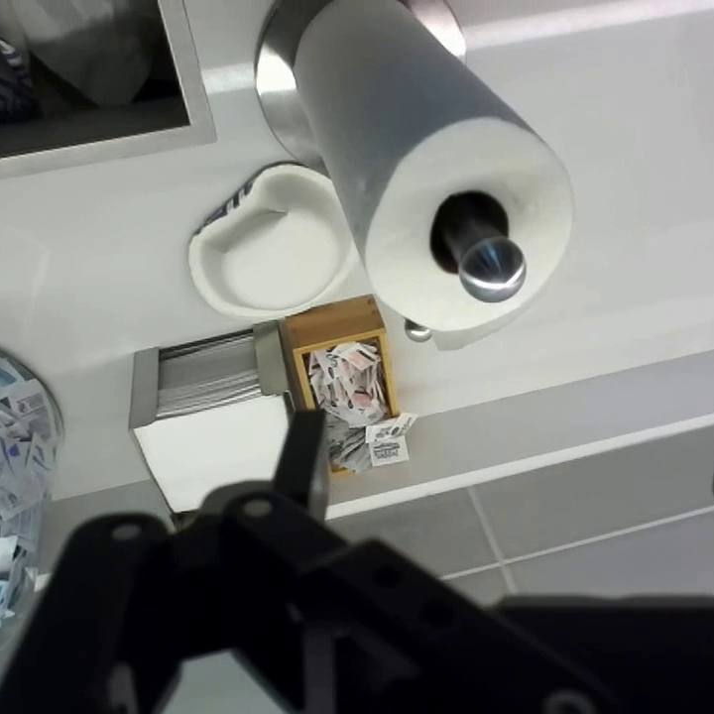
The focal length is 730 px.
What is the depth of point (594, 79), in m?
0.639
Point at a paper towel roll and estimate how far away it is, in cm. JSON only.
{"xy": [421, 137], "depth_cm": 33.3}
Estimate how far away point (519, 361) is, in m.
0.815
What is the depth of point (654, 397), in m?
0.824
